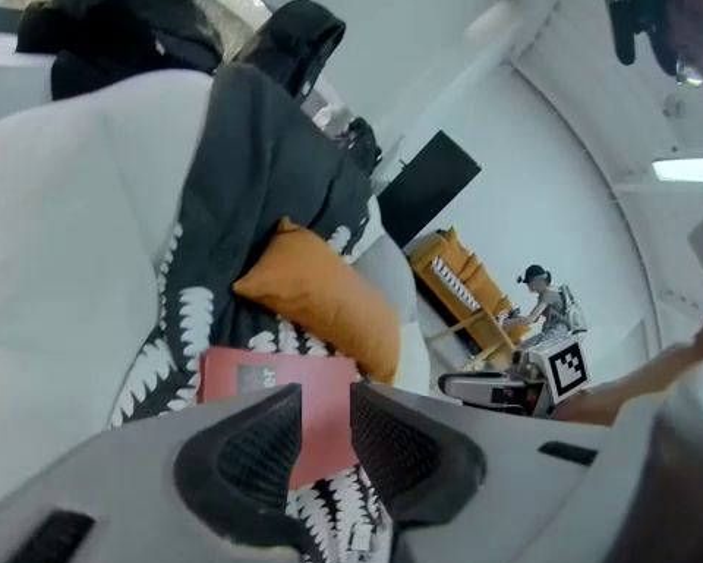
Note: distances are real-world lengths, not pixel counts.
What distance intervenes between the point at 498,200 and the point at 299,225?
2.694 m

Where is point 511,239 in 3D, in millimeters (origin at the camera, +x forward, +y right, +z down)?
(2339, 1912, -483)

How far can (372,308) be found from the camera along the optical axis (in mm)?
421

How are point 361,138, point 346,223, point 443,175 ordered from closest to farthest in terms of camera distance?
point 346,223 < point 361,138 < point 443,175

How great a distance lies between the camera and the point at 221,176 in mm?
259

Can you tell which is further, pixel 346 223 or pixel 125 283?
pixel 346 223

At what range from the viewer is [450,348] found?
2137mm

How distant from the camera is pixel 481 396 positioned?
0.826ft

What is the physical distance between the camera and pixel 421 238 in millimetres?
2556

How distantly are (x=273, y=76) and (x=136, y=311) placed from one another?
575 millimetres

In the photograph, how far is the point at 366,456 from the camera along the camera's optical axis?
0.101m

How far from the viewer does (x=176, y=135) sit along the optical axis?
7.47 inches

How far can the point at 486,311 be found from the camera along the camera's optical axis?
1132 millimetres

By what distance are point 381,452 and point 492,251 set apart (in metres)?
2.924

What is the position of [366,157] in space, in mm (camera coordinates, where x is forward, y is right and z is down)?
(1353, 115, -821)

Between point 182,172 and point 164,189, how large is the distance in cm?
3.3

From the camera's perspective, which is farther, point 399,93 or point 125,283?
point 399,93

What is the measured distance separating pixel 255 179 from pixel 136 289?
22.9cm

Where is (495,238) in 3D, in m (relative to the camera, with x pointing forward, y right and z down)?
(2.391, 1.716, -0.501)

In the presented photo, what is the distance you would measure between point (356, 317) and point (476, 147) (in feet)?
9.146

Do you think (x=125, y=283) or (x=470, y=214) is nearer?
(x=125, y=283)

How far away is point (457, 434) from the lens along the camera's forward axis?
2.45 inches

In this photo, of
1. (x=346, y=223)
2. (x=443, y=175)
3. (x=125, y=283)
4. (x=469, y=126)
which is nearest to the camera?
(x=125, y=283)
